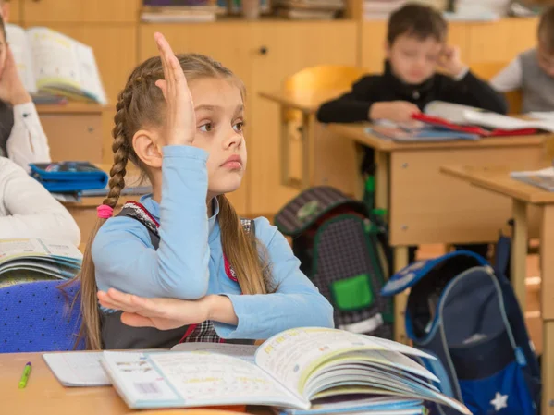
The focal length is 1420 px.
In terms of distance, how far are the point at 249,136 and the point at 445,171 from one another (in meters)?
3.51

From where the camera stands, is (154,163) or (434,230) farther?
(434,230)

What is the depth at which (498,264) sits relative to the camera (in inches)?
153

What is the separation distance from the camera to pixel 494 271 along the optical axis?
3.62 m

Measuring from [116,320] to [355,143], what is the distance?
11.3 feet

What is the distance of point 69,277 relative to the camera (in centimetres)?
230

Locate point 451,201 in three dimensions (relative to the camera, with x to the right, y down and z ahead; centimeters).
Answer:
(57, -2, 464)

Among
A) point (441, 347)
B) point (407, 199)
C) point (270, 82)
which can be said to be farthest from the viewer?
point (270, 82)

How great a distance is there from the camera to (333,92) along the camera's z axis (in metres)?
6.15

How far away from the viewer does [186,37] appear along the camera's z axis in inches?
282

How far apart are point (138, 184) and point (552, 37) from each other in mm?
3527

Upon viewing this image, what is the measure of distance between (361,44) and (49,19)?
1.66 metres

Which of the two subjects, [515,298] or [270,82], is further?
[270,82]

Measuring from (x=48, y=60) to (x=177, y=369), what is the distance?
3.60 m

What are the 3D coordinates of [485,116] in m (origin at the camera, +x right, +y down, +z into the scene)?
(0.71, -0.31, 4.83)

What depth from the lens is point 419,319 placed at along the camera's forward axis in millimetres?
3778

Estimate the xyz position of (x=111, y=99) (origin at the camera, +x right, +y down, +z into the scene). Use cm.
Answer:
(-81, -53, 695)

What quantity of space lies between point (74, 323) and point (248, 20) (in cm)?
544

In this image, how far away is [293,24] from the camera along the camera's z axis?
7.36 metres

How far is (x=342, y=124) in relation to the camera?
16.7 ft

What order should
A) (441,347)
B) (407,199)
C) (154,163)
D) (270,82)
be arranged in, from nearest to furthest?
(154,163) < (441,347) < (407,199) < (270,82)

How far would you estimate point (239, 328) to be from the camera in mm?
1729

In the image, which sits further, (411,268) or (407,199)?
(407,199)
